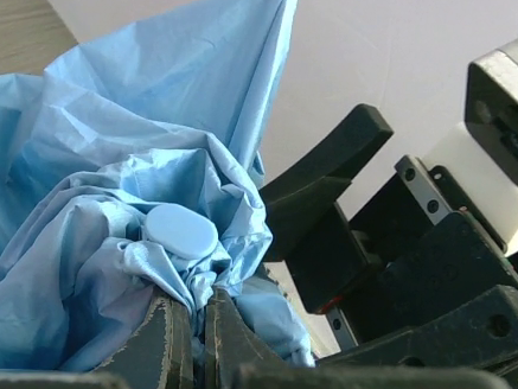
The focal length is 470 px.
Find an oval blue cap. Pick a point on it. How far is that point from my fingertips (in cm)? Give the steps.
Where the fingertips would meet: pixel (196, 293), depth ≈ 14.9 cm
Oval blue cap: pixel (186, 234), depth ≈ 14.0 cm
Ahead = object depth − fingertip depth = 14.0 − 14.9 = -0.9 cm
Right of the fingertips ≈ -0.3 cm
Down from the fingertips ≈ -1.9 cm
Distance = √(ahead² + right² + down²) = √((-0.9)² + (-0.3)² + (-1.9)²) = 2.1 cm
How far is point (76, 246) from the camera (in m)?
0.144
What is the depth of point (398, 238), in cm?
21.9
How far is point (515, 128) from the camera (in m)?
0.163
